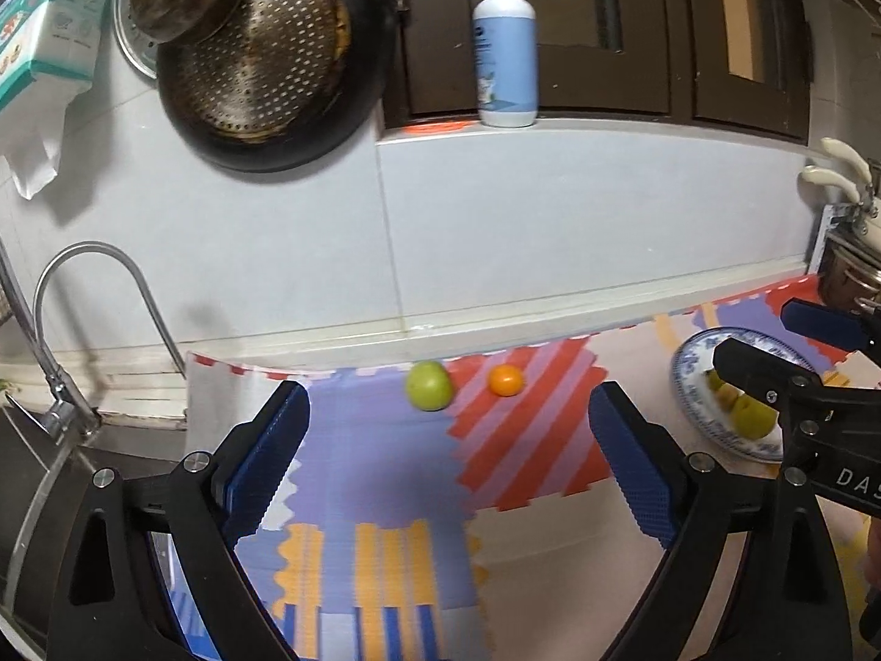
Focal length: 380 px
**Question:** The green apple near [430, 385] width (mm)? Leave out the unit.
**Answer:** 43

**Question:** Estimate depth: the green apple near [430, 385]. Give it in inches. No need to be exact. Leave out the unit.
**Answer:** 13

